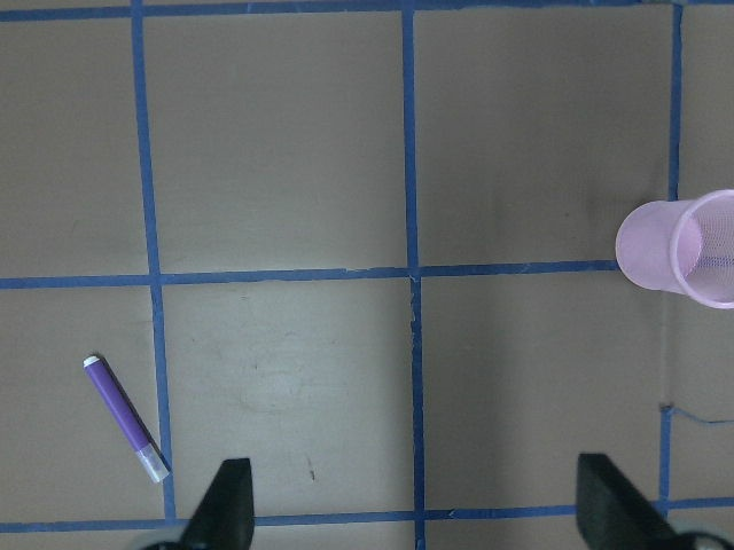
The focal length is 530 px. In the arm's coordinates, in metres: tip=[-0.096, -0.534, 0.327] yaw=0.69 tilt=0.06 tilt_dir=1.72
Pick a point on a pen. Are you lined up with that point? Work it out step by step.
Pen: pixel (95, 367)
Where the gripper would land: (375, 315)
Error right in the image ≈ -0.262 m
Error up in the image ≈ -0.042 m
Image right, in the arm's axes = (cos(yaw), sin(yaw)) = (cos(0.69), sin(0.69)) = (0.771, 0.637)
Image up, in the arm's axes = (-sin(yaw), cos(yaw)) = (-0.637, 0.771)
Move = error right × image right + error up × image up = -0.262 × (0.771, 0.637) + (-0.042) × (-0.637, 0.771) = (-0.175, -0.199) m
Target = tip + move = (-0.096, -0.534) + (-0.175, -0.199) = (-0.271, -0.733) m
Distance to move = √((-0.175)² + (-0.199)²) = 0.265 m
Lined up (within 0.02 m)? 0.265 ≥ 0.02, so no
